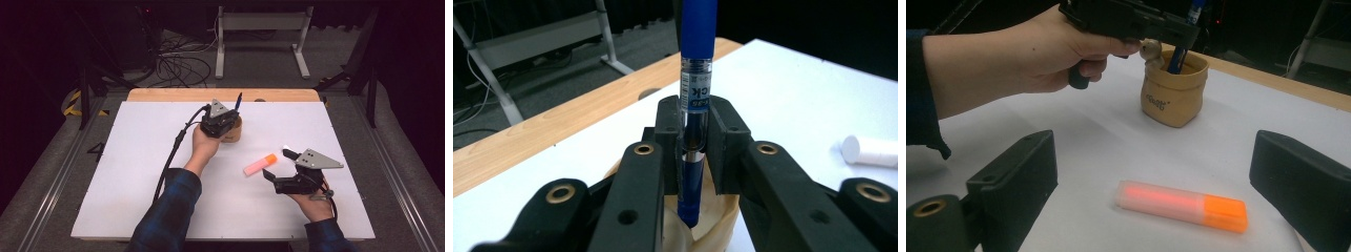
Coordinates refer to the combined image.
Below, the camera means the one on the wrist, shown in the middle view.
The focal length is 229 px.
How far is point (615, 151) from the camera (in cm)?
24.1
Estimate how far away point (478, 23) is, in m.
1.309
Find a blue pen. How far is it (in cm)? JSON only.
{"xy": [695, 83], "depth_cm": 7.7}
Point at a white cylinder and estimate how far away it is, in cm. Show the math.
Location: (870, 152)
Edge pixels: (868, 164), (871, 137)
Apparent size = √((871 - 868)² + (164 - 137)²) = 27 px
True size ≈ 2.4 cm
Depth = focal length · true size / apparent size = 229 · 2.4 / 27 = 20.4 cm
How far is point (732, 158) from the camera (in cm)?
7.9
